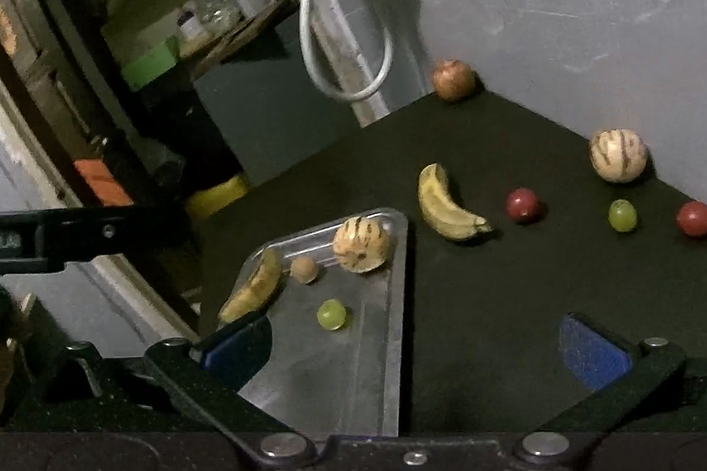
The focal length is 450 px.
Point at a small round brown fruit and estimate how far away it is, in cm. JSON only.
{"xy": [455, 80], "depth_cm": 61.9}
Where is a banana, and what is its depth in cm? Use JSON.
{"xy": [451, 220], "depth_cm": 39.4}
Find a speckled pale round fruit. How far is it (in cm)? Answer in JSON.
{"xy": [618, 153], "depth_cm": 36.2}
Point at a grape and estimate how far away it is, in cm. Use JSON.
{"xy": [621, 210], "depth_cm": 33.6}
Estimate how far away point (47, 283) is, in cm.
79.3
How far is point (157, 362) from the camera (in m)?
0.076
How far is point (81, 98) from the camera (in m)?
1.241
